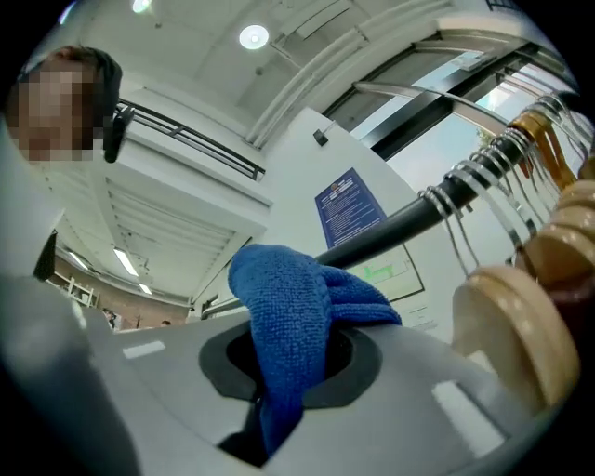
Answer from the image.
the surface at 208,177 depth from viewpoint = 110.3 cm.
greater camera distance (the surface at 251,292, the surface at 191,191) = The surface at 191,191.
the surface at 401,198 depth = 45.8 cm.
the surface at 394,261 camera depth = 41.5 cm.
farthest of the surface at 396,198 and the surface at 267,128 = The surface at 267,128.
